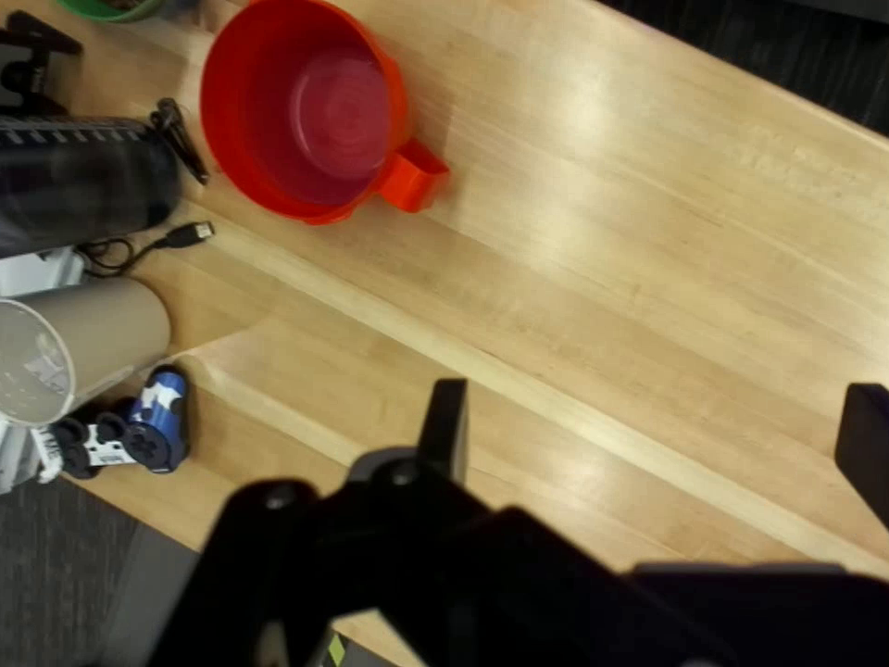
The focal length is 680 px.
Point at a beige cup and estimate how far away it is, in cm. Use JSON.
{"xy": [76, 343], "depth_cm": 49.8}
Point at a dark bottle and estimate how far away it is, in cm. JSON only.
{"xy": [49, 185], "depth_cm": 43.8}
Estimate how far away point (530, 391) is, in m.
0.542
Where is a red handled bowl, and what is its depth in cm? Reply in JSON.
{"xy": [326, 120], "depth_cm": 50.9}
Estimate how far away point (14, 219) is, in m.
0.420
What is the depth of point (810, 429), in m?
0.501
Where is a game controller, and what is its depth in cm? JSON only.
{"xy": [142, 431], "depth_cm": 59.6}
